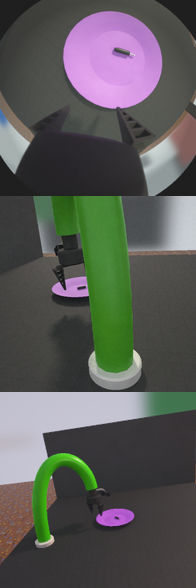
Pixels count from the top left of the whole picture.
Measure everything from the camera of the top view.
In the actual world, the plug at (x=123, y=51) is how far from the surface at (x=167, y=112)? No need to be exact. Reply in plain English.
The straight-line distance between the plug at (x=123, y=51) and the surface at (x=167, y=112) is 13 inches.
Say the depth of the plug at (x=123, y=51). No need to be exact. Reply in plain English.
The plug at (x=123, y=51) lies at roughly 4 inches from the camera.
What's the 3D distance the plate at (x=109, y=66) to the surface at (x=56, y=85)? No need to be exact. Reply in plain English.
Going straight from the plate at (x=109, y=66) to the surface at (x=56, y=85) covers 5 inches.
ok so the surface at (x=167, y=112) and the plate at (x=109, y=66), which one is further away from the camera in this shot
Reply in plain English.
Measured from the camera, the farther of the surface at (x=167, y=112) and the plate at (x=109, y=66) is the surface at (x=167, y=112).
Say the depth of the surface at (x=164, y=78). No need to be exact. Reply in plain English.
Seen from the camera, the surface at (x=164, y=78) lies at a depth of 6 inches.
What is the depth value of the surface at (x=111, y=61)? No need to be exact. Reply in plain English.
The distance between the lens and the surface at (x=111, y=61) is 5 inches.
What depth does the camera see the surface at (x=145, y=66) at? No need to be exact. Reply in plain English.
The estimated depth of the surface at (x=145, y=66) from the camera is 5 inches.
